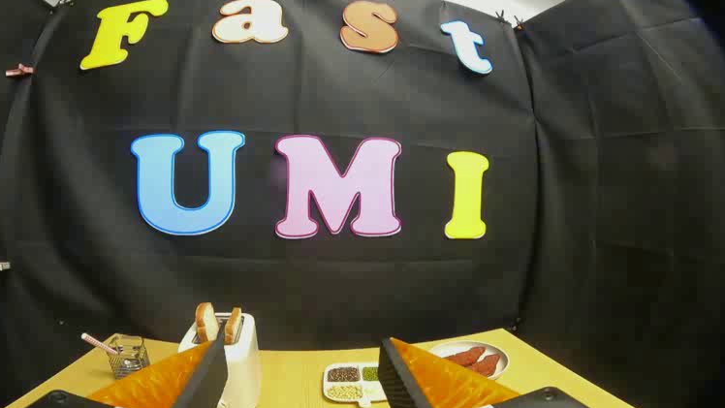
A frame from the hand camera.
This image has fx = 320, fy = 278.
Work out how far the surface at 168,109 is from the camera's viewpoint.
roughly 674 millimeters

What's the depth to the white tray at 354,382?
roughly 496 millimeters

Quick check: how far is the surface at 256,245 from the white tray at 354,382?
roughly 431 millimeters

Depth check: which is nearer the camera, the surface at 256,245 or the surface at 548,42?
the surface at 256,245

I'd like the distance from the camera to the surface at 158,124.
roughly 667 millimeters

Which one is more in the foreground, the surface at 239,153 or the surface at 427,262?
the surface at 239,153

